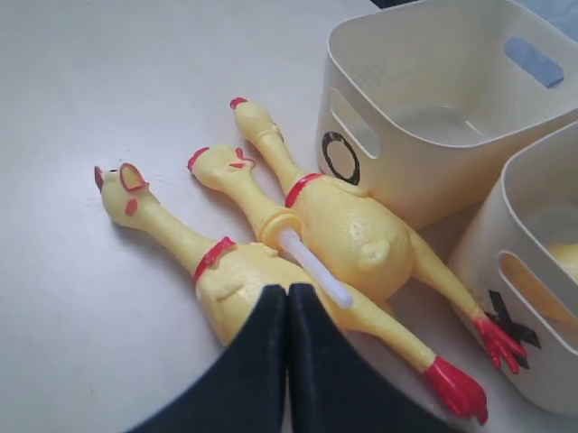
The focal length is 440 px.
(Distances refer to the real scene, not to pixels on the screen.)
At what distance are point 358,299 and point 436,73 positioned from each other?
330mm

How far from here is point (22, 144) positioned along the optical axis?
48.3 cm

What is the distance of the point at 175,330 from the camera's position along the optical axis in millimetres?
375

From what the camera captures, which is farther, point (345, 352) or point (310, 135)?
point (310, 135)

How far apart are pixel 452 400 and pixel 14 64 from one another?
0.604m

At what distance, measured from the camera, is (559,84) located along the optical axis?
465mm

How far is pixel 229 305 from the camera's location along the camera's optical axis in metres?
0.329

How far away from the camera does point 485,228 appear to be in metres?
0.337

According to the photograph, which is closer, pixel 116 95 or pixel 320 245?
pixel 320 245

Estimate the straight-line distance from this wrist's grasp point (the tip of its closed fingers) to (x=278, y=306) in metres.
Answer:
0.020

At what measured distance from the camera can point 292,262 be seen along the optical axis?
364 millimetres

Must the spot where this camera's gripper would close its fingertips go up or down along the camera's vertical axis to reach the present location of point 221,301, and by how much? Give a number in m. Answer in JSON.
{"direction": "down", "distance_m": 0.046}

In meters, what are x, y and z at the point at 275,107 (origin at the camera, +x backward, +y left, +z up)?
(-0.562, 0.015, 0.113)

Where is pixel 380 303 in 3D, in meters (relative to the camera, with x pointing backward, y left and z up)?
(-0.373, -0.078, -0.089)

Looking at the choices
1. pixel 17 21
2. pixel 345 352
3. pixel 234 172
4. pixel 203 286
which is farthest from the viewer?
pixel 17 21

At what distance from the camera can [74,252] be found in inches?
16.15

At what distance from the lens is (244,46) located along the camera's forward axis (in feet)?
2.087

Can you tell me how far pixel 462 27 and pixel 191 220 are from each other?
1.212ft

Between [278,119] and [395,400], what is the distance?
50.0 cm

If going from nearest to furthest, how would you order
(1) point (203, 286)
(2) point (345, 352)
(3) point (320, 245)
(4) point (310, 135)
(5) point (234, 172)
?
(2) point (345, 352), (1) point (203, 286), (3) point (320, 245), (5) point (234, 172), (4) point (310, 135)

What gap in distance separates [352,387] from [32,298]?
388 mm

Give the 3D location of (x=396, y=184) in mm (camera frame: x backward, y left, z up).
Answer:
(-382, -93, 11)

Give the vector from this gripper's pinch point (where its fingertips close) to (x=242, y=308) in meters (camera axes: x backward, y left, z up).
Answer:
(-0.205, 0.033, -0.049)

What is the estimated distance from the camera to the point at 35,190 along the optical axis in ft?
1.471

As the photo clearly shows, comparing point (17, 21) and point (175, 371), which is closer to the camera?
point (175, 371)

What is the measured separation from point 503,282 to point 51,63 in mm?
568

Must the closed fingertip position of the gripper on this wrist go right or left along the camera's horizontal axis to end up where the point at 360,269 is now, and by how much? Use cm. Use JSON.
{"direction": "right", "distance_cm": 5.7}
